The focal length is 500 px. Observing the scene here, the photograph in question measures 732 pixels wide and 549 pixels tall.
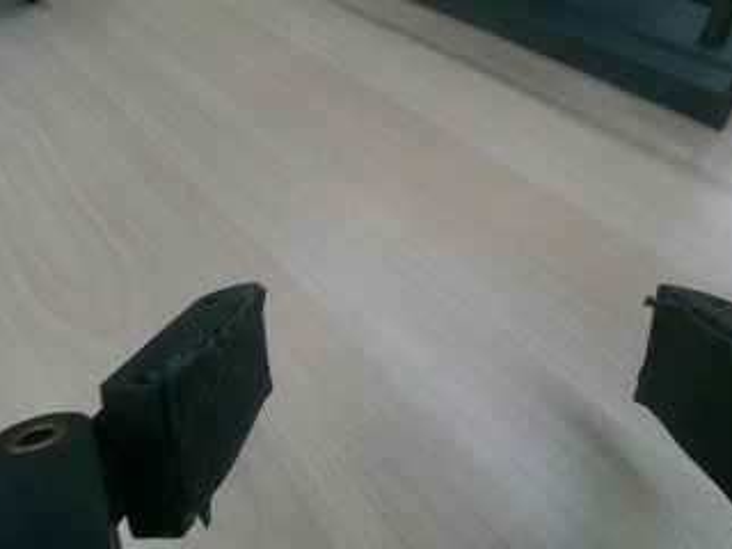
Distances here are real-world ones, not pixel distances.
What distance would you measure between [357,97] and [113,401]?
0.169m

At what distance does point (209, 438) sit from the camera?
2.90 inches

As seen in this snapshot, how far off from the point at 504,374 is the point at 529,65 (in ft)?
0.462

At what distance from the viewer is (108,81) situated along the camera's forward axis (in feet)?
0.781

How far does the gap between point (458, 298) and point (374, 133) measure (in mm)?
81

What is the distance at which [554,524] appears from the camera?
4.10 inches

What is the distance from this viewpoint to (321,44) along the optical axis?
233 mm

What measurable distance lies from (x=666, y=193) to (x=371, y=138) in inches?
4.11

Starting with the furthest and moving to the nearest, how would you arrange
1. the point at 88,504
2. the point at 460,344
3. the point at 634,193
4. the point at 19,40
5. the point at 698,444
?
the point at 19,40, the point at 634,193, the point at 460,344, the point at 698,444, the point at 88,504

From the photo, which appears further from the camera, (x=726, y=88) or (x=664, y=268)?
(x=726, y=88)

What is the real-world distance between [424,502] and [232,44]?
0.223 meters

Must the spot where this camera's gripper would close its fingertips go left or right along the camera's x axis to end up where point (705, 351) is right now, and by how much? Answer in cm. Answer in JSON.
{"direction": "right", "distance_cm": 3.5}

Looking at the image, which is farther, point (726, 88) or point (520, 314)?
point (726, 88)

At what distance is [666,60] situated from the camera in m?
0.169

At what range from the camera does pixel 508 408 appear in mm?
120

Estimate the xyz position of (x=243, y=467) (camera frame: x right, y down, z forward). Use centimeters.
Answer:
(-2.9, 4.7, 12.2)

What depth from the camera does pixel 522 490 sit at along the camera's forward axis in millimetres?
109

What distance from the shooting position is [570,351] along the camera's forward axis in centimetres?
12.7

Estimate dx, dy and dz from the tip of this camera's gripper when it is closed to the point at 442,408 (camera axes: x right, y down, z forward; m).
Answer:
(0.001, 0.027, 0.012)

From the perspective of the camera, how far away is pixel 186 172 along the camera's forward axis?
19.1cm

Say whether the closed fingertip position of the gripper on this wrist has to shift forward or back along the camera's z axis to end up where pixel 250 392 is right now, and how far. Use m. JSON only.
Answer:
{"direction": "back", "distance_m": 0.023}

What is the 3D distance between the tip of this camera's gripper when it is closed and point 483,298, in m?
0.033

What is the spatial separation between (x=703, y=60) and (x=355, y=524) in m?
0.186

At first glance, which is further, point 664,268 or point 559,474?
point 664,268

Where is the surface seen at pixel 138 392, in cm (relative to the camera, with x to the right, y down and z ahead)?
(-2.7, 1.4, 6.2)

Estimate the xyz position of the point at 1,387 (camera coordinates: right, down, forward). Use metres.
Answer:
(-0.101, 0.031, 0.147)

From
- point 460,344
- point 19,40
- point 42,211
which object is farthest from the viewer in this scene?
point 19,40
